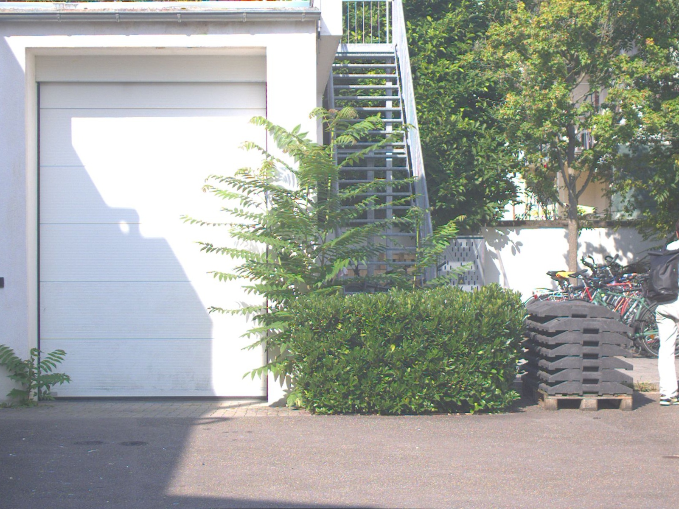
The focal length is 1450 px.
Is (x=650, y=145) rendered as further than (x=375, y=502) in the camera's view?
Yes

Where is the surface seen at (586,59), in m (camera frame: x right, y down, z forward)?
(3.78, -2.97, 22.36)

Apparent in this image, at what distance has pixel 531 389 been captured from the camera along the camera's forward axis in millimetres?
14977

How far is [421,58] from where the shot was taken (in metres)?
25.5

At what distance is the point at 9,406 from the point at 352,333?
3933 millimetres

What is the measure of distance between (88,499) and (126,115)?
757 centimetres

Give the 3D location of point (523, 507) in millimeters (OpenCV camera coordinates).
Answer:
(1070, 1462, 8477)

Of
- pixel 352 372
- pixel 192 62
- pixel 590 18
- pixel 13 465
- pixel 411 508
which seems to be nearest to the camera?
pixel 411 508

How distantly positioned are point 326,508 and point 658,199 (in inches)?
766

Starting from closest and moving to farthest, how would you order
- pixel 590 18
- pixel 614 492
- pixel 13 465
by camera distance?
pixel 614 492 → pixel 13 465 → pixel 590 18

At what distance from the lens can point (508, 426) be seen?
12.4 meters

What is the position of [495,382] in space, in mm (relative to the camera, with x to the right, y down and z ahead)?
(1385, 1135, 12989)

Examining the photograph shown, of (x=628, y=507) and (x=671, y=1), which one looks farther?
(x=671, y=1)

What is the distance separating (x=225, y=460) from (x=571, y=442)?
2.92m

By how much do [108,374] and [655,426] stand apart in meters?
5.91

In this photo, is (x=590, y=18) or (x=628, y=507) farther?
(x=590, y=18)

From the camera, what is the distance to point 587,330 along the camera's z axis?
13278 millimetres

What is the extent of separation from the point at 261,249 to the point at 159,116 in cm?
178

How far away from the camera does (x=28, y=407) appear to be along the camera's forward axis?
14.5m

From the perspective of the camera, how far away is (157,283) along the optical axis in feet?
50.7

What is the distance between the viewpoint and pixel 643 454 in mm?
11136

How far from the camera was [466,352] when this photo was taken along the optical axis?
1281 cm

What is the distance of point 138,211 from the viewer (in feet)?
50.6
